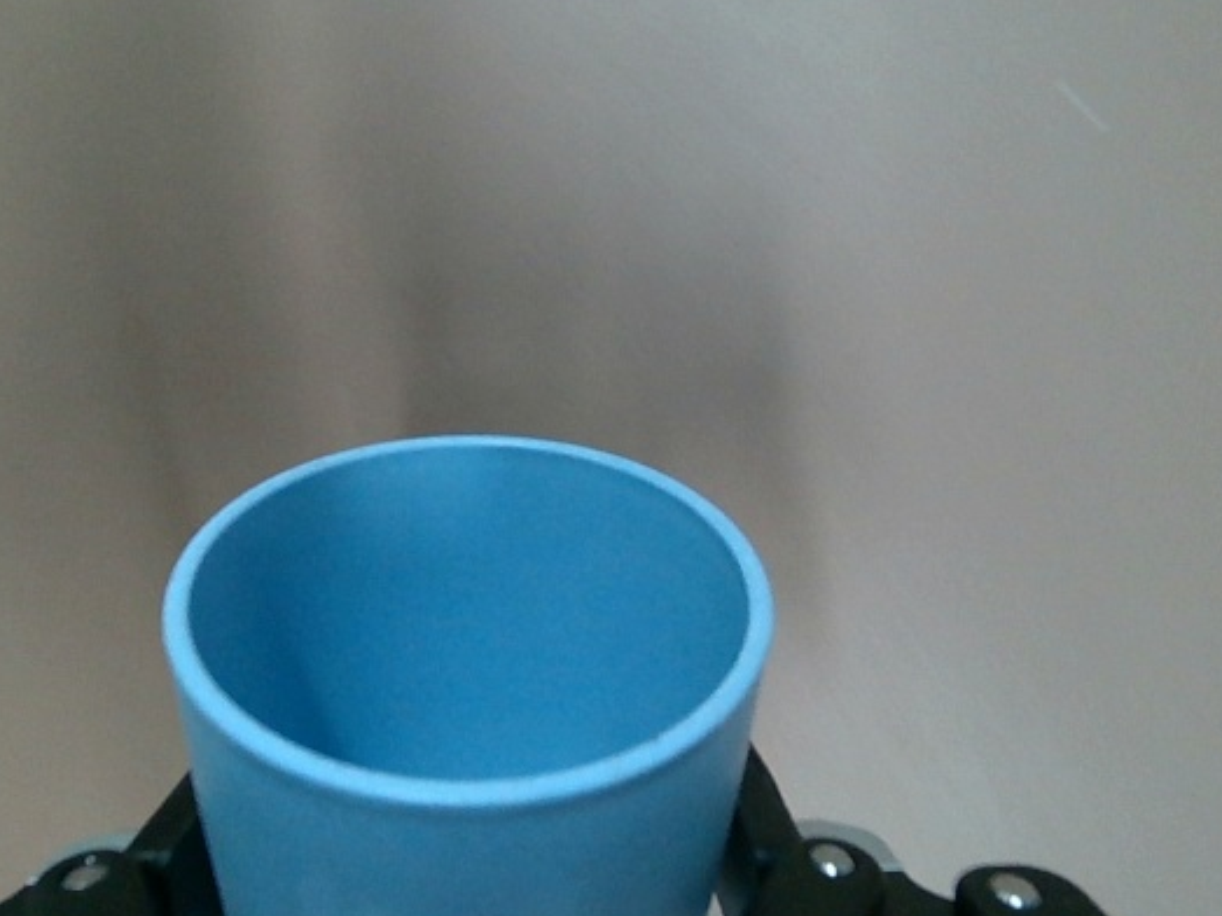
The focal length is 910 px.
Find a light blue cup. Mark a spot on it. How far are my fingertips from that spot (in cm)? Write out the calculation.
Where the fingertips would meet: at (483, 755), depth ≈ 16.4 cm
Light blue cup: at (468, 662), depth ≈ 16.3 cm
Ahead = object depth - fingertip depth = 16.3 - 16.4 = -0.1 cm
Right of the fingertips ≈ -0.3 cm
Down from the fingertips ≈ -1.7 cm
Total distance = √(ahead² + right² + down²) = √((-0.1)² + (-0.3)² + (-1.7)²) = 1.7 cm
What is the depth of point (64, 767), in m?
0.284
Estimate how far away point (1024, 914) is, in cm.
9.6
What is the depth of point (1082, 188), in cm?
23.0
